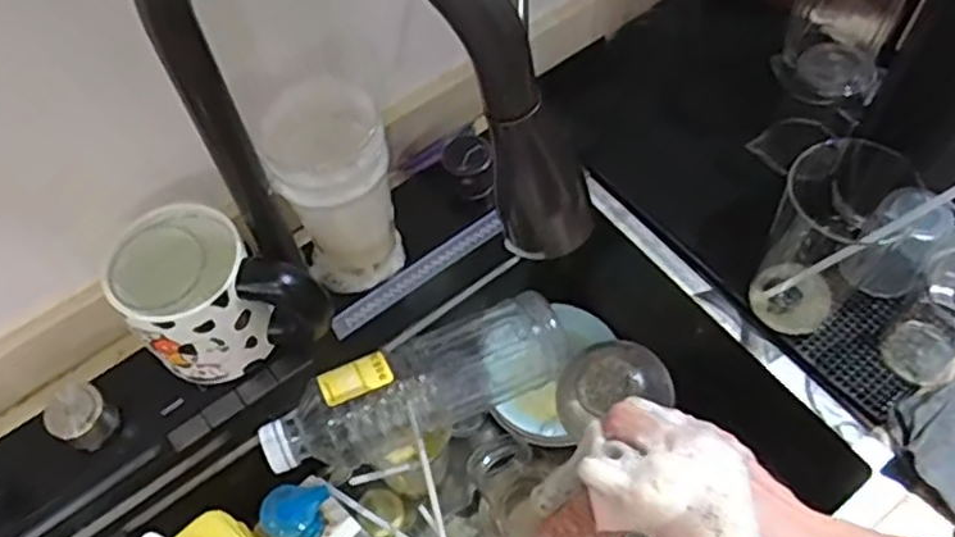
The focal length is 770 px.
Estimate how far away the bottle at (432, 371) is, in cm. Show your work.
Edges: (263, 456), (558, 322)
True size: about 26.5 cm
Apparent size = sqrt((558 - 263)^2 + (456 - 322)^2) = 324 px
Distance = focal length * true size / apparent size = 770 * 26.5 / 324 = 63.0 cm
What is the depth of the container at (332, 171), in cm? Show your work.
Edges: (291, 86), (380, 284)
True size: about 16.4 cm
Apparent size = sqrt((380 - 291)^2 + (284 - 86)^2) = 217 px
Distance = focal length * true size / apparent size = 770 * 16.4 / 217 = 58.2 cm
